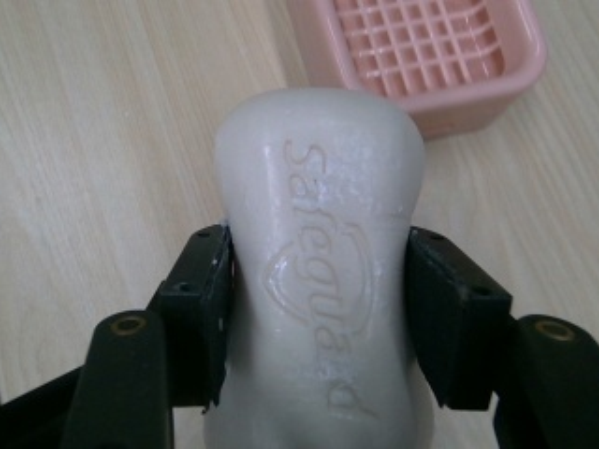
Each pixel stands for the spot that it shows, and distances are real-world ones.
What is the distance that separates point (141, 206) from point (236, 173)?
0.104 m

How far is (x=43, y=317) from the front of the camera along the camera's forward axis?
6.00 inches

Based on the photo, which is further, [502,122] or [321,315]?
[502,122]

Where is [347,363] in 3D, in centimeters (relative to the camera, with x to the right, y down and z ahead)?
(0.8, 2.3, 6.7)

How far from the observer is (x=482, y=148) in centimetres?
18.9

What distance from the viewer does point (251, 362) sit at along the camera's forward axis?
0.228 feet

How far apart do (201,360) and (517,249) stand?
160 millimetres

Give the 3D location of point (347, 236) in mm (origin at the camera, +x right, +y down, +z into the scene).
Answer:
(8, 2, 71)

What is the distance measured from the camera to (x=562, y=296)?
180 millimetres

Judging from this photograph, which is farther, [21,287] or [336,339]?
[21,287]

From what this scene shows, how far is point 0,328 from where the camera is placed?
150 millimetres

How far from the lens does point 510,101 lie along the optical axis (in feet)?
0.550

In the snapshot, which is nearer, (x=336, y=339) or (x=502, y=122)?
(x=336, y=339)

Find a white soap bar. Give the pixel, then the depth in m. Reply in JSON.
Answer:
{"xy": [319, 253], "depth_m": 0.070}

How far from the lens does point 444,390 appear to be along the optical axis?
6.9 centimetres

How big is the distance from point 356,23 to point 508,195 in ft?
0.333

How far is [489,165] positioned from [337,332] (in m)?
0.150

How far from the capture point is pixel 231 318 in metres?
0.078
